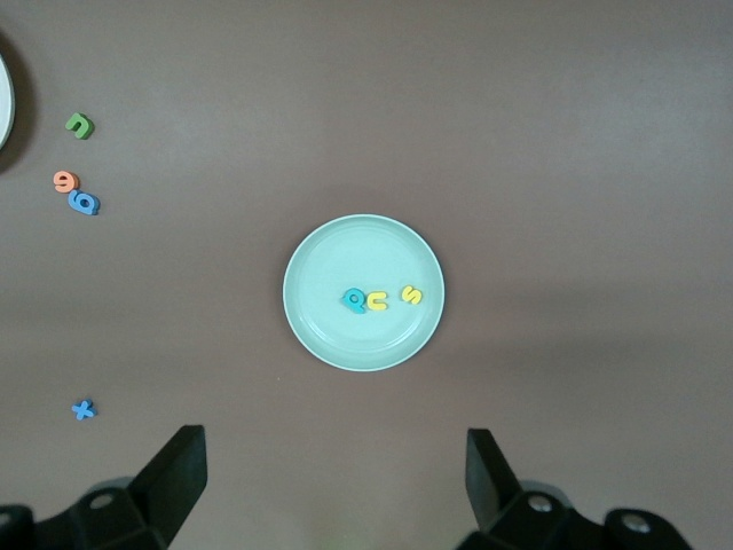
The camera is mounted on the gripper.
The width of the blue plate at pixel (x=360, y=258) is 19.8 cm.
